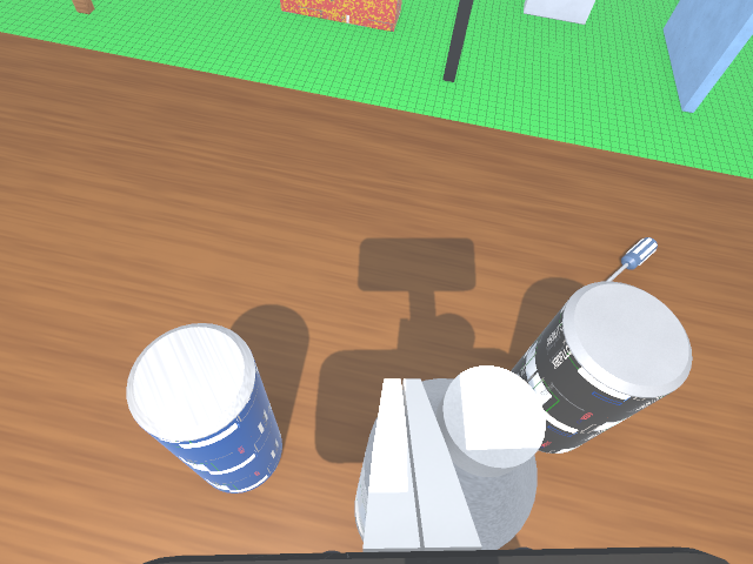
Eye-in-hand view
How far must the end effector move forward until its tips are level with the can at column 604, row 362?
[A] 26 inches
[B] 6 inches
[C] 12 inches
[D] 3 inches
[D] 3 inches
With respect to the gripper, is the can at column 604, row 362 located on the left or on the right?
[A] left
[B] right
[B] right
Would the gripper have to move left or right to meet the can at column 207, row 405?
[A] left
[B] right
[A] left
teleop check: sideways distance from claw to the bottle?
[A] 1 inch left
[B] 1 inch right
[B] 1 inch right
From the wrist camera, does the screwdriver show up left or right of the gripper?
[A] right
[B] left
[A] right
What's the distance between the gripper's fingertips and pixel column 24, row 450?
[A] 8 inches
[B] 11 inches
[B] 11 inches
fingers to pixel column 327, row 370 how far
[A] 16 inches
[B] 8 inches
[B] 8 inches
